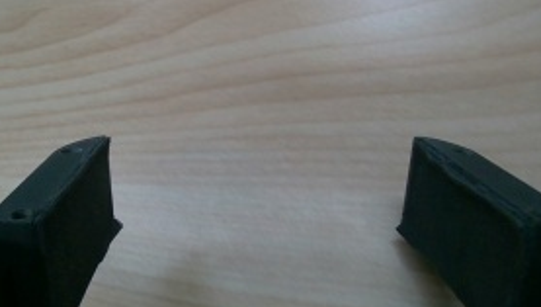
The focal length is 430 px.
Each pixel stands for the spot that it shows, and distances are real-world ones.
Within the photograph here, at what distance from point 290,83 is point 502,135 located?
0.062 metres

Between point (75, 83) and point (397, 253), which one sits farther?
point (75, 83)

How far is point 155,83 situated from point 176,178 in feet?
0.136

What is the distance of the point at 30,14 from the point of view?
0.604 feet

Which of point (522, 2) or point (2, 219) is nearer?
point (2, 219)

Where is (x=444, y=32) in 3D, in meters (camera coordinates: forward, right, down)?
(0.141, 0.055, -0.039)

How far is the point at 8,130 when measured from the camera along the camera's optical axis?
15.0 centimetres

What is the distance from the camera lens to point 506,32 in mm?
137

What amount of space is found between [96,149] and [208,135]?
5.3 centimetres

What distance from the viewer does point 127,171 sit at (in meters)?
0.133

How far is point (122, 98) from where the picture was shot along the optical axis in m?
0.149

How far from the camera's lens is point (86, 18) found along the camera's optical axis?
0.175m

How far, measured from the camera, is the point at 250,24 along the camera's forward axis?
15.7 cm

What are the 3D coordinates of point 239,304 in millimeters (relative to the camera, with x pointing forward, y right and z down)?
(108, -8, 38)

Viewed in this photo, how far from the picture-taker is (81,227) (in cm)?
7.7

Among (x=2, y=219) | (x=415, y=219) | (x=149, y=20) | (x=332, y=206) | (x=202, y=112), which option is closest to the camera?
(x=2, y=219)

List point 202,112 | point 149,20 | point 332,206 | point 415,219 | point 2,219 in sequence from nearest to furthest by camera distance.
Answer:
1. point 2,219
2. point 415,219
3. point 332,206
4. point 202,112
5. point 149,20

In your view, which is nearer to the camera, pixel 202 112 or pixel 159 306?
pixel 159 306

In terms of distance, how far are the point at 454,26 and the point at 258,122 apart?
7.0 cm

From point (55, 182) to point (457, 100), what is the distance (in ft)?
0.359

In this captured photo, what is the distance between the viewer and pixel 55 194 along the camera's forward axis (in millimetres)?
69

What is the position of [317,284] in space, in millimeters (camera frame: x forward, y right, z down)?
(108, 11, 32)

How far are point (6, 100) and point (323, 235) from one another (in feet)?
0.438
